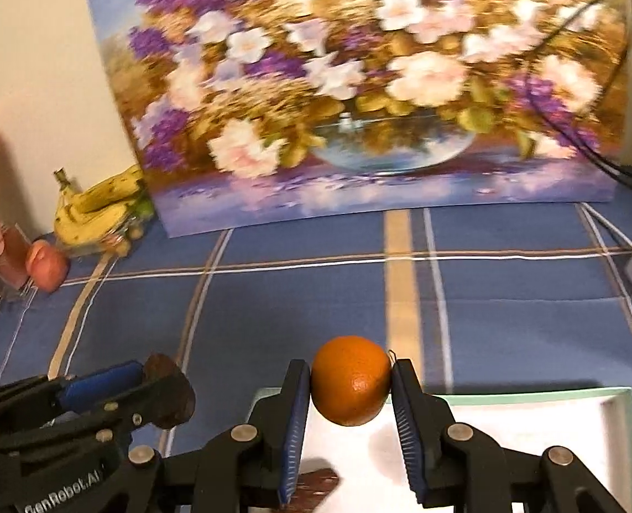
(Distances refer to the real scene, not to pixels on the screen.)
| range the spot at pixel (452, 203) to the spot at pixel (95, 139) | 54 cm |
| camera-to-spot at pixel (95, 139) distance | 44 cm |
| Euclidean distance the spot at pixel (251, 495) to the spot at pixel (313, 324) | 23 cm |
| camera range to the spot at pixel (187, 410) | 16 cm |
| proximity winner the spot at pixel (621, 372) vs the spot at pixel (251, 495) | The spot at pixel (251, 495) |
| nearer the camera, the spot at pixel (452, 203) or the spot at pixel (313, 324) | The spot at pixel (313, 324) |
